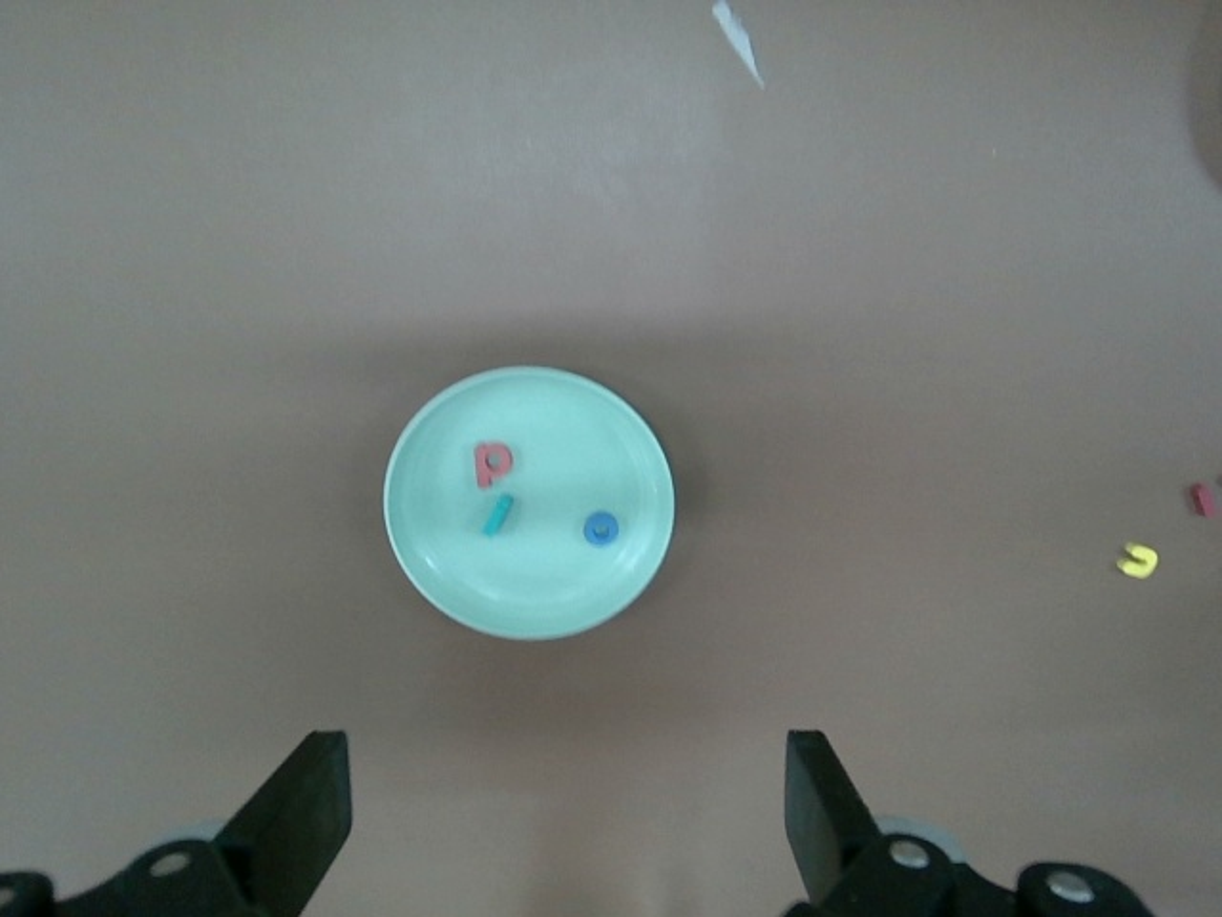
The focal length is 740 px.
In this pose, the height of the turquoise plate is 2.4 cm.
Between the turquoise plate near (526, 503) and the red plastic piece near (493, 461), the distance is 3.8 cm.
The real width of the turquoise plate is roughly 19.7 cm.
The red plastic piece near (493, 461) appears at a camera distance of 51.7 cm.
